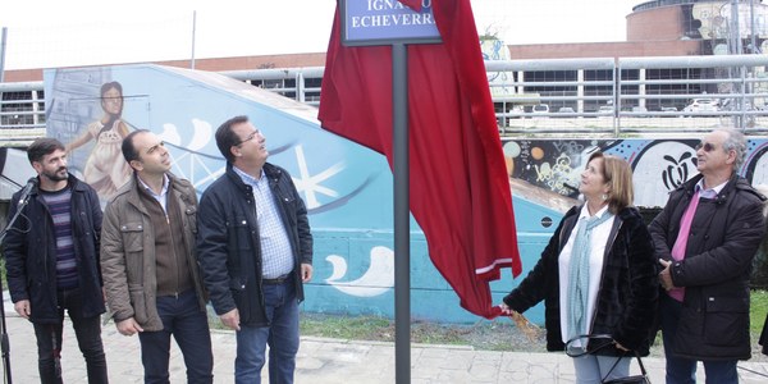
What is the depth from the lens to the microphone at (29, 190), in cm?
394.0
